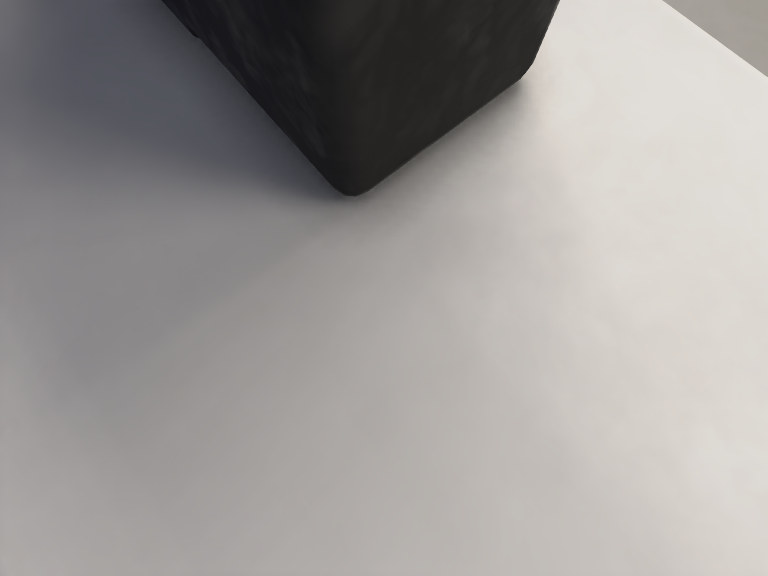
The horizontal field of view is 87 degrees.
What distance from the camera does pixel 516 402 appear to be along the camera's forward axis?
266mm

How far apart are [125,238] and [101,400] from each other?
117mm

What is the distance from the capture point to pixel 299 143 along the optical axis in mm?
286

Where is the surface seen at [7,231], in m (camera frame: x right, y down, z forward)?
(-0.283, -0.043, 0.303)

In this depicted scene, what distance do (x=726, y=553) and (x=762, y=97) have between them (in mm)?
347

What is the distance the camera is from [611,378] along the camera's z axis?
27.0 cm

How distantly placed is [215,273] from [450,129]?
20.7 centimetres

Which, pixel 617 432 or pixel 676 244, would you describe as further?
pixel 676 244

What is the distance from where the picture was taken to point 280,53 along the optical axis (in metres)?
0.20

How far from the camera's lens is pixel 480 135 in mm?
325

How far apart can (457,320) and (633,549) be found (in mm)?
171

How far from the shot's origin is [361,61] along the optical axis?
0.607 feet

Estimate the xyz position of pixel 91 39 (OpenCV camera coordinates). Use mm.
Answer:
(-257, -219, 355)

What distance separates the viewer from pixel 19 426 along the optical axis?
26.4 cm

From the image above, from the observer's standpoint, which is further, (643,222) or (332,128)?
(643,222)

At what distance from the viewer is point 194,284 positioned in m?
0.29

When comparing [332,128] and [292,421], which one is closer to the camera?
[332,128]

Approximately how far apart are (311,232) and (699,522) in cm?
31.3

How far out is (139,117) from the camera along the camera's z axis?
33.2 cm

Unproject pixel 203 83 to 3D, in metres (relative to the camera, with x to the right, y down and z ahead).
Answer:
(-0.153, -0.173, 0.341)

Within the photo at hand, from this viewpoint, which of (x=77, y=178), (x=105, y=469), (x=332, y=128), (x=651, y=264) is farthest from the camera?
(x=77, y=178)

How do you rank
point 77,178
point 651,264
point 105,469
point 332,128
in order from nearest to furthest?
point 332,128 → point 105,469 → point 651,264 → point 77,178

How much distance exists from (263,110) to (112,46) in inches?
6.05
